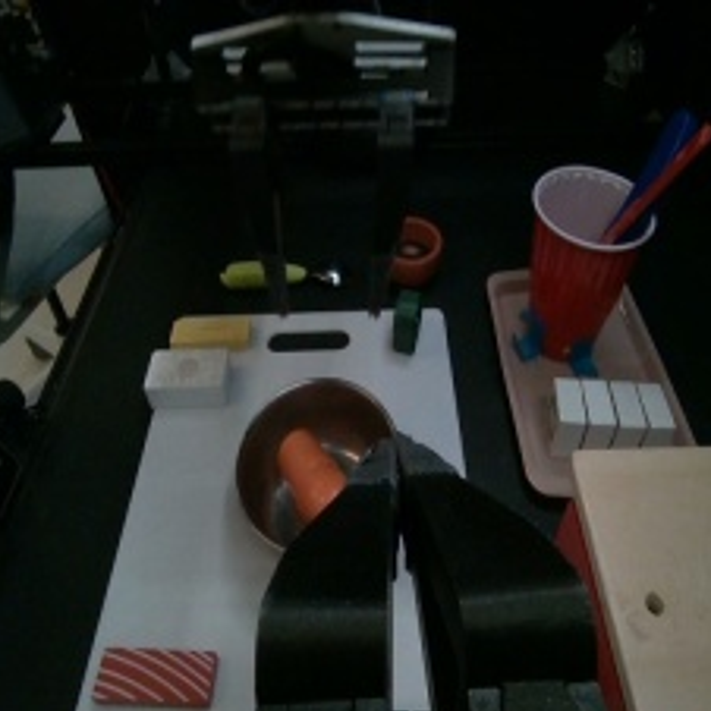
Tapping the small red-and-white striped block located at (162, 677) on its left side as the camera sees it: will that move the small red-and-white striped block located at (162, 677) away from the red cup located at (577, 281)?
Answer: no
After turning this image a quarter turn clockwise, is the small red-and-white striped block located at (162, 677) below or above the red cup?
Answer: above
If you scatter-plot the objects' pixel coordinates on matplotlib's default y-up axes without inverting them, which of the small red-and-white striped block located at (162, 677) or the red cup is plotted higher?
Answer: the small red-and-white striped block
Measuring x from the photo's centre, increasing to the right, is the pinkish tray located at (624, 347)'s horizontal error positive or negative?
Answer: positive
